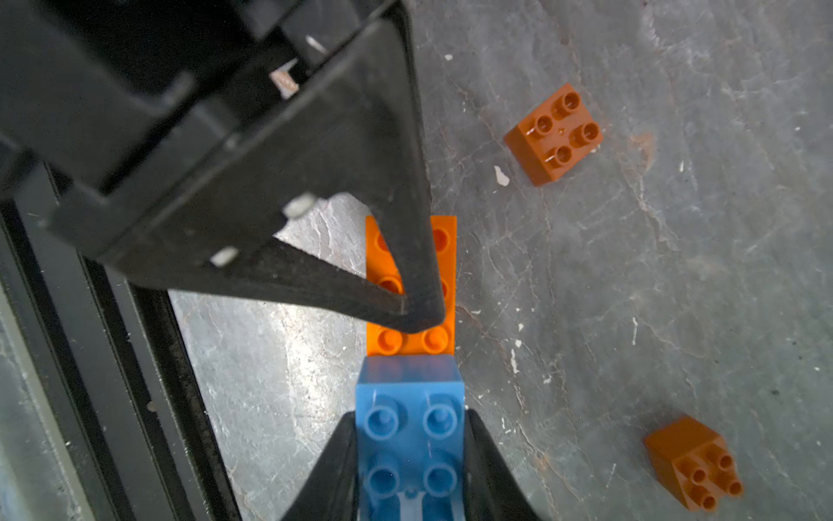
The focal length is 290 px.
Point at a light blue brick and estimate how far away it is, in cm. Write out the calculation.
Location: (409, 387)
Edge pixels: (358, 438), (463, 438)
Span in the image = 463 − 358 = 105 px
True span ≈ 3.0 cm
Distance = focal length × true span ÷ span in the image = 290 × 3.0 ÷ 105 = 8.3 cm
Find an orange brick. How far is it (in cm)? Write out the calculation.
Location: (556, 134)
Edge pixels: (533, 111), (576, 163)
Span in the image = √((576 − 533)² + (163 − 111)²) = 67 px
True span ≈ 3.1 cm
Distance = focal length × true span ÷ span in the image = 290 × 3.1 ÷ 67 = 13.4 cm
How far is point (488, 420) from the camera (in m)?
0.17
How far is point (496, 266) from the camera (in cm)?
16.4
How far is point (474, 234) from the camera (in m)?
0.16
